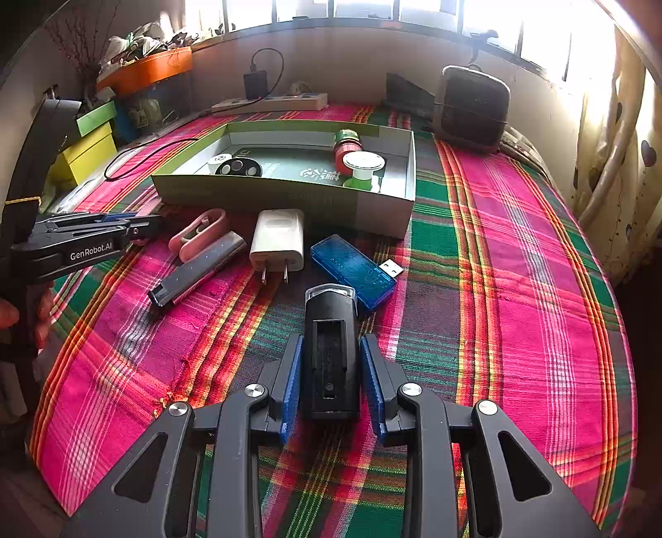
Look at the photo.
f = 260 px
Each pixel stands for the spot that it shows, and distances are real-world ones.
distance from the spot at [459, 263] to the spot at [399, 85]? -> Around 0.456 m.
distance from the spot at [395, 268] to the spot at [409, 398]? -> Around 0.092 m.
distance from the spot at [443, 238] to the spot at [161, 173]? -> Around 0.270 m.
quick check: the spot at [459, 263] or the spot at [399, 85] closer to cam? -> It looks like the spot at [459, 263] is nearer.
